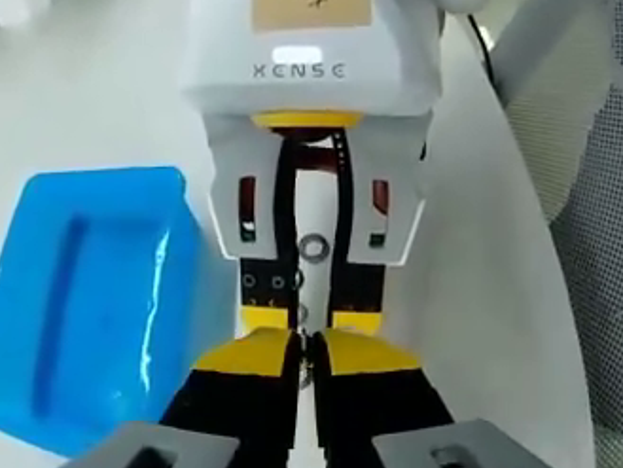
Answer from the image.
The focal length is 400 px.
Operator: From this vantage point, how far off is the surface at (584, 419)?
Robot: 176 mm
Operator: Determine whether the surface at (563, 0) or the surface at (404, 249) is closer to the camera.
Robot: the surface at (404, 249)
Operator: How much distance separates the camera from the surface at (139, 277)?
Robot: 240 mm
Operator: distance from camera to the surface at (160, 192)?
Robot: 224 mm
Operator: I need to know if the surface at (23, 396) is closer than 120 mm to the camera.
Robot: no
Operator: Using depth, how far is the surface at (584, 419) from the surface at (160, 192)?
Robot: 287 mm
Operator: Checking: how far is the surface at (542, 385) from my camera right now?
Robot: 191 mm
